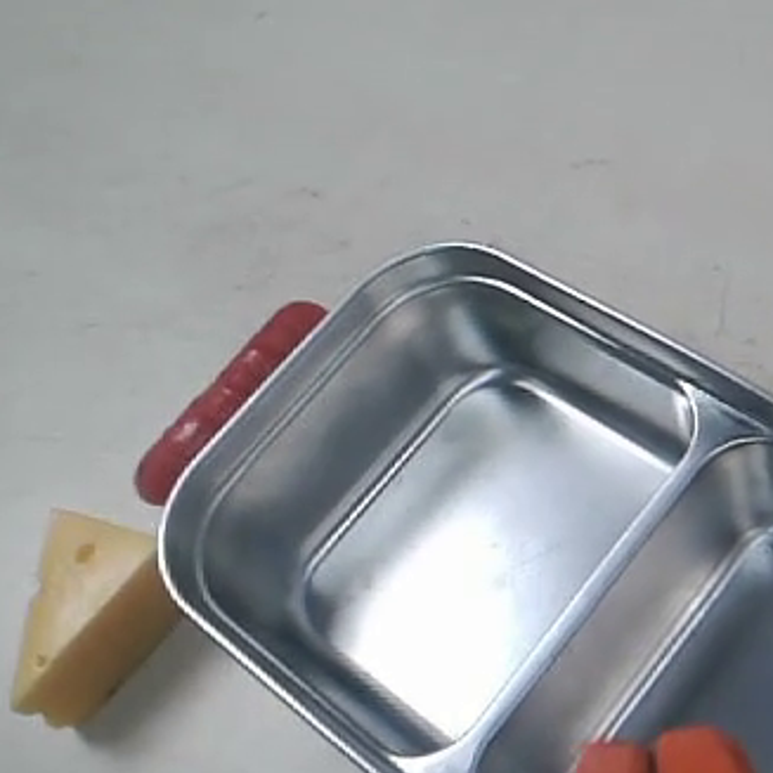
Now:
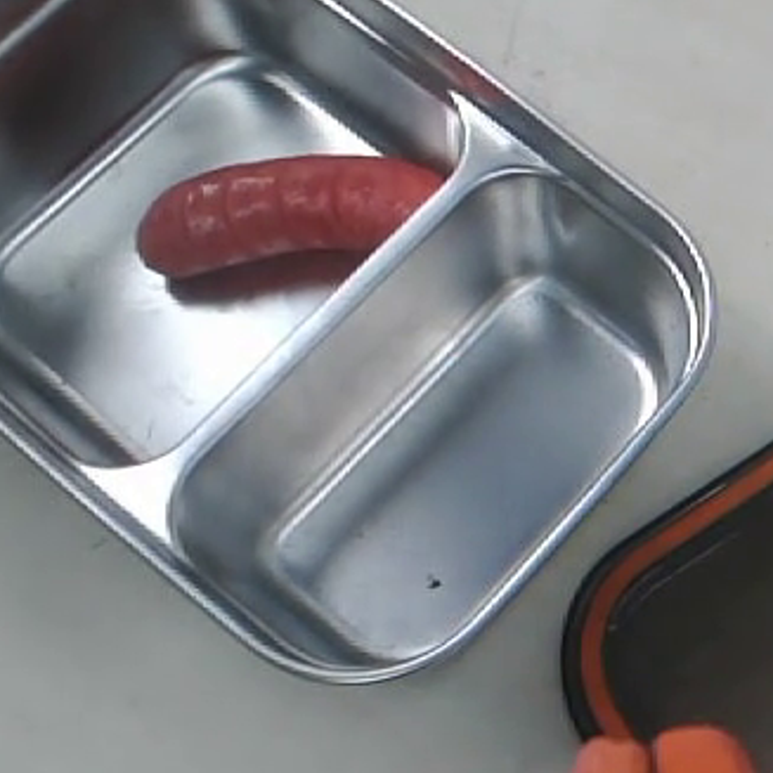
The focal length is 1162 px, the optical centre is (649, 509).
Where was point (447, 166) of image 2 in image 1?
[680, 443]
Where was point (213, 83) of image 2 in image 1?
[472, 394]
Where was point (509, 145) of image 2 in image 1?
[733, 418]
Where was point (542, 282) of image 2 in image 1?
out of view
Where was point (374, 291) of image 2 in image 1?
[627, 568]
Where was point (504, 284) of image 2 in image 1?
[741, 537]
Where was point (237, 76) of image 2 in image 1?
[491, 385]
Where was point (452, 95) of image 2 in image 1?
[679, 383]
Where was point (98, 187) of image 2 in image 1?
[384, 497]
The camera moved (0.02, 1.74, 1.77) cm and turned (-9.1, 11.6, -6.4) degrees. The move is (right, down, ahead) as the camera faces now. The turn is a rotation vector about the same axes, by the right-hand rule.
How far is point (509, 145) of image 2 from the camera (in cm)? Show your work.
Match in image 1: (733, 418)
Lens distortion: small
With the camera's turn undone = (733, 418) rotated by (9.1, -11.6, 6.4) degrees = (516, 224)
Disparity in y = 224 - 145 = 79 px
Pixels from centre = 224 - 509 = -285 px
Depth = (focal length * move down - pixels from centre * move ahead) / disparity = (1162 * 1.74 - (-285) * 1.77) / 79 = (2021.88 - (-504.45)) / 79 = 2526.33 / 79 = 32.0 cm
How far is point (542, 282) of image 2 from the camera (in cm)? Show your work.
Match in image 1: out of view, so can't triangulate
Depth: about 37.2 cm
